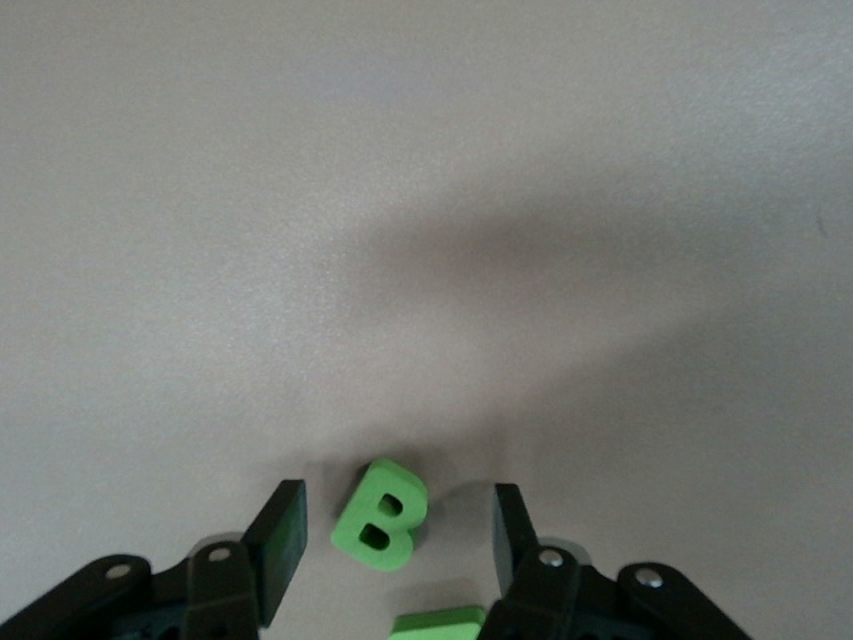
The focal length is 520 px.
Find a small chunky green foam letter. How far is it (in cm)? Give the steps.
Position in the image: (383, 514)
Edges: (361, 560), (411, 474)
Size in pixels = sqrt((411 - 361)**2 + (560 - 474)**2) = 99 px
True size ~ 3.2 cm
Depth = focal length * true size / size in pixels = 520 * 3.2 / 99 = 16.8 cm
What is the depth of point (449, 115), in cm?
15.1
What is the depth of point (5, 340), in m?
0.17
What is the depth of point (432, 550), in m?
0.17
